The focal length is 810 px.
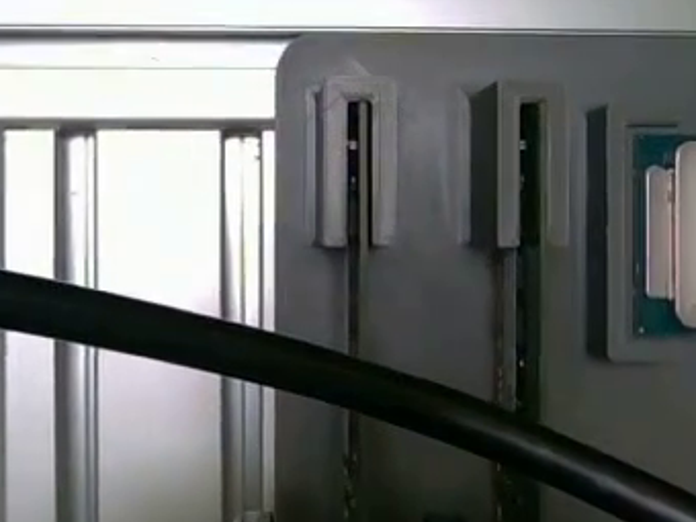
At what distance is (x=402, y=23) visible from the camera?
0.637 ft

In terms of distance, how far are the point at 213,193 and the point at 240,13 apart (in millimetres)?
44

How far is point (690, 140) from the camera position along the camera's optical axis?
184mm

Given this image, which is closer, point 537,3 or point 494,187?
point 494,187

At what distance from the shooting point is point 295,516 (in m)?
0.18

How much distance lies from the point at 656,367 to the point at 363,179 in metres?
0.09

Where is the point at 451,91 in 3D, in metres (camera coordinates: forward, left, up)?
(0.189, -0.024, 0.040)

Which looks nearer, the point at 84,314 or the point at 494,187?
the point at 84,314

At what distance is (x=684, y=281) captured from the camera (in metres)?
0.18

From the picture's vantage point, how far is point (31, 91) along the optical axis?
0.19 metres

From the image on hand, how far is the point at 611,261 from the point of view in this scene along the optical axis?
0.606ft

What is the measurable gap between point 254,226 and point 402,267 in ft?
0.12

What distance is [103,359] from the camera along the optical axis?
0.19 metres

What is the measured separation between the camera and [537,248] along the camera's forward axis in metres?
0.17

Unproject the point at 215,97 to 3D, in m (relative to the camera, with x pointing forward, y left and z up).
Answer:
(0.192, 0.032, 0.040)

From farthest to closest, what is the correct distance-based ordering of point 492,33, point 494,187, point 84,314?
point 492,33 > point 494,187 > point 84,314

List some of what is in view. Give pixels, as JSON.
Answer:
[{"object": "black cable", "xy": [44, 303]}, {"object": "ram", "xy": [353, 346]}]

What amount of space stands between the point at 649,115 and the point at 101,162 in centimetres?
13.0
